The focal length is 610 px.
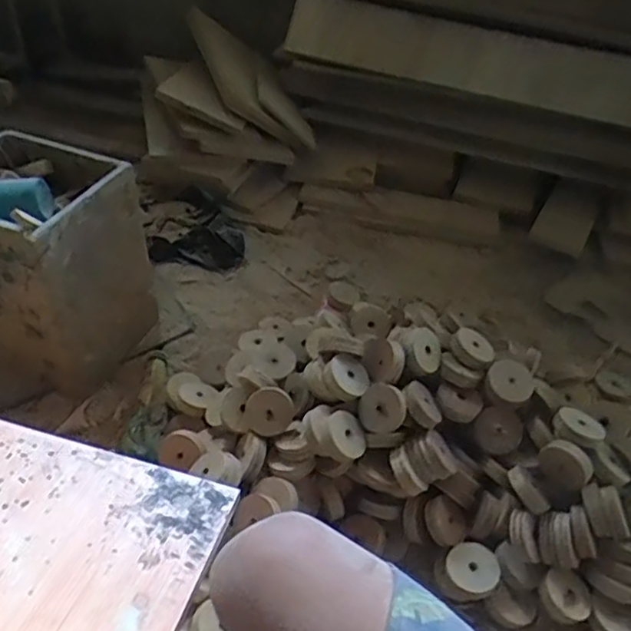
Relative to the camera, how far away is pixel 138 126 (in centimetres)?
171.4

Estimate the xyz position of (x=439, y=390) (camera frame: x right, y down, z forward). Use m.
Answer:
(0.170, 0.102, 0.837)

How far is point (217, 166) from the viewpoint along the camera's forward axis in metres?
1.455

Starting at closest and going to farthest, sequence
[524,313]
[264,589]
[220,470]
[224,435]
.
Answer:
[264,589], [220,470], [224,435], [524,313]

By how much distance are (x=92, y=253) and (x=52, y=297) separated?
0.087 meters

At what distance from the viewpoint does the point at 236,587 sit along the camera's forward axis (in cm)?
41.4

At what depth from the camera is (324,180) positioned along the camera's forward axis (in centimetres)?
150.9

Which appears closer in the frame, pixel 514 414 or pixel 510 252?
pixel 514 414

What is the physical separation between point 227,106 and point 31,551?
1.228 metres

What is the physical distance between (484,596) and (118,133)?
4.939 ft

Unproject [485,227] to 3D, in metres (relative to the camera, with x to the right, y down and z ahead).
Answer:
(0.383, -0.198, 1.378)

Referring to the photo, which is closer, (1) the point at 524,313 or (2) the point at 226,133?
(1) the point at 524,313

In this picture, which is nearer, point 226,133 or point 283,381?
point 283,381

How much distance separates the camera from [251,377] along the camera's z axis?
83.3 cm

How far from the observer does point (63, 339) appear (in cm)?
86.8

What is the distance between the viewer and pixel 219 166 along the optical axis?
4.784 feet

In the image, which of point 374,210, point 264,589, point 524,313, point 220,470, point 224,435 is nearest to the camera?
point 264,589

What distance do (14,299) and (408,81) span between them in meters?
1.061

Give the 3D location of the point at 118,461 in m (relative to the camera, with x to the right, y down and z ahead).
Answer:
(-0.171, 0.127, 0.532)

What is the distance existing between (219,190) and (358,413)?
2.665ft

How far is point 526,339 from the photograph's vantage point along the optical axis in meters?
1.202

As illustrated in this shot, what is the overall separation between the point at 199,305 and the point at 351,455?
1.644 ft

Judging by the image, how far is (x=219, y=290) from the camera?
3.923 ft
